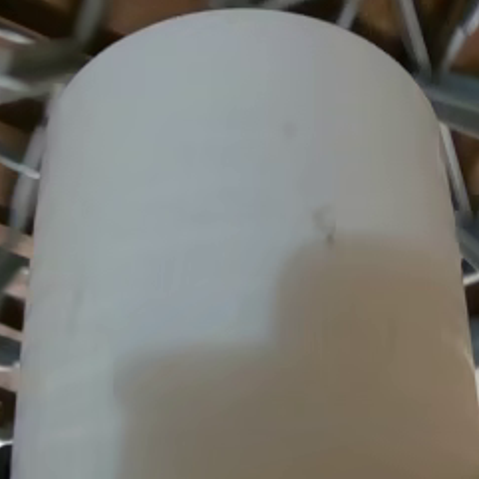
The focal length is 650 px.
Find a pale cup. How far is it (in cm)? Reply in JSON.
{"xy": [241, 267], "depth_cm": 7.3}
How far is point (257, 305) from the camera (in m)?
0.071
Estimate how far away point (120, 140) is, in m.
0.083
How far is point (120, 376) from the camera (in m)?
0.071
